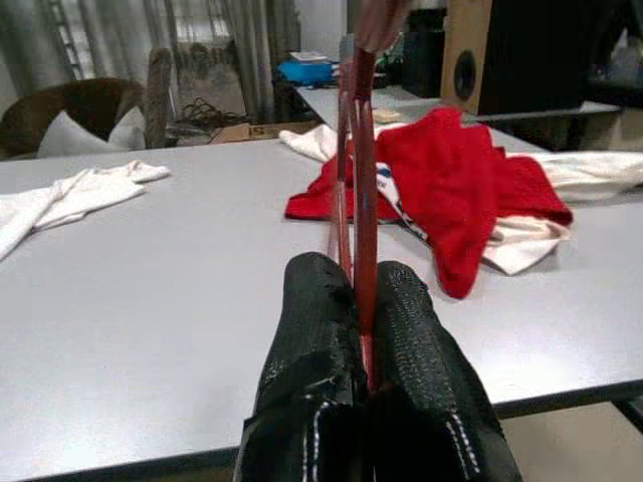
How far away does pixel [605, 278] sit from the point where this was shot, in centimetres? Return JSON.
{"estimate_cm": 34.8}

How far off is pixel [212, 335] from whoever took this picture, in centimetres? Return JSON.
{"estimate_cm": 31.1}

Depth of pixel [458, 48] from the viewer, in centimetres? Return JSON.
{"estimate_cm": 97.3}

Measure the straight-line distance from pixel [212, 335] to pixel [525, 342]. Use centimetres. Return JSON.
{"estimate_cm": 22.6}

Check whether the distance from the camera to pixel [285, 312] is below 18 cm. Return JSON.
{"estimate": true}

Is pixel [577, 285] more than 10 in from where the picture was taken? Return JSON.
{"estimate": true}

